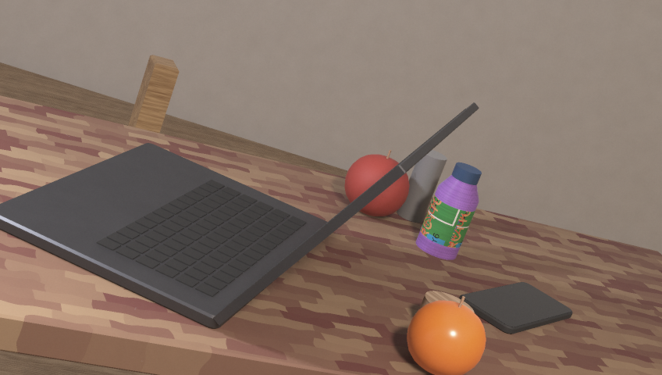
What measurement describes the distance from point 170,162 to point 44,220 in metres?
0.27

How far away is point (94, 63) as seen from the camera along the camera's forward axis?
4.38m

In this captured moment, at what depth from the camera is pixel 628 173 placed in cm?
468.6

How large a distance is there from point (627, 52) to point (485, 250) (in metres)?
3.26

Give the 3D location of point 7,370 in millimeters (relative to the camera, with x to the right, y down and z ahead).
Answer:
(-650, 368, 2499)

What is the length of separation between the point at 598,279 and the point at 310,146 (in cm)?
310.2

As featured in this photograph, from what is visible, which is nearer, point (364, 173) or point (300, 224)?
point (300, 224)

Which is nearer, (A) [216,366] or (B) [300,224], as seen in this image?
(A) [216,366]

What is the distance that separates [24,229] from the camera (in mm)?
1032

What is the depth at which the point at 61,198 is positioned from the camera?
3.664 ft

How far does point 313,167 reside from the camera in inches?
176.53

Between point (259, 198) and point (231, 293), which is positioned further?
point (259, 198)

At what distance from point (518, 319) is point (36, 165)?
0.50 meters

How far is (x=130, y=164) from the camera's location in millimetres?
1260

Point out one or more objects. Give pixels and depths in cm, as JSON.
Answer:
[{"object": "cylinder", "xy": [422, 186], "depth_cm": 142.9}, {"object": "phone", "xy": [516, 307], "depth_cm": 127.3}]

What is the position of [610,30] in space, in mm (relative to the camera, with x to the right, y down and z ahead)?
(1011, -568, 4490)

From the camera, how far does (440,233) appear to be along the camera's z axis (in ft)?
4.43

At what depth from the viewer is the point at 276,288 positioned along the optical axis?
3.696 feet
